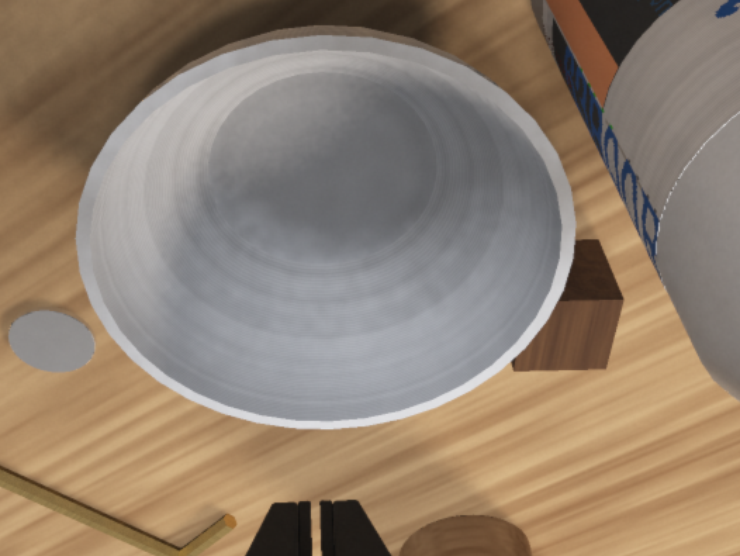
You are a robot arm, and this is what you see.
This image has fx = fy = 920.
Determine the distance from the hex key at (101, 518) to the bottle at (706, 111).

25.9 centimetres

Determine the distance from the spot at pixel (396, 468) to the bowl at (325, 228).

10.8 centimetres

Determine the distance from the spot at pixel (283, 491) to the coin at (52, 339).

10.1 centimetres

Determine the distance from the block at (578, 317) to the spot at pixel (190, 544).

17.3 centimetres

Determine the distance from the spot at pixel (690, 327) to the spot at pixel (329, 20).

11.7 centimetres

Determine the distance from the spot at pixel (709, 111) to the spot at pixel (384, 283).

13.0 centimetres

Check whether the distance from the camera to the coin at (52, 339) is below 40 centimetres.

yep

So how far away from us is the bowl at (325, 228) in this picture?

24.2 centimetres

